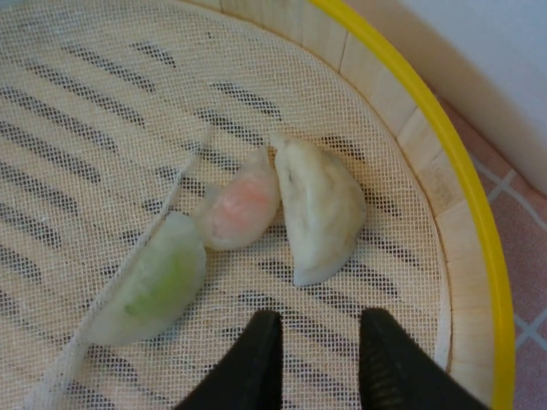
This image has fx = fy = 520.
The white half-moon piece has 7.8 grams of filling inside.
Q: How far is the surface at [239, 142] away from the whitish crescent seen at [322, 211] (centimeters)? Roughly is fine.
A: Approximately 5 centimeters.
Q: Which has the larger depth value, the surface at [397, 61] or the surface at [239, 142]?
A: The surface at [239, 142].
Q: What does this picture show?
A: Three dumplings, one green, one pink and one white, lie on a woven cloth in a round yellow-rimmed basket, with two dark gripper fingers at the bottom.
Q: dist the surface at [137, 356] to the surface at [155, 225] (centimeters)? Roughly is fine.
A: I get 5 centimeters.
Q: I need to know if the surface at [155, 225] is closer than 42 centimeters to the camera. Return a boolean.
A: true
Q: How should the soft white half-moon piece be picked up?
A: Gently, without squashing it.
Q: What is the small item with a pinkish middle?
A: A dumpling.
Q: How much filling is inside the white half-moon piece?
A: It has 7.8 grams of filling inside.
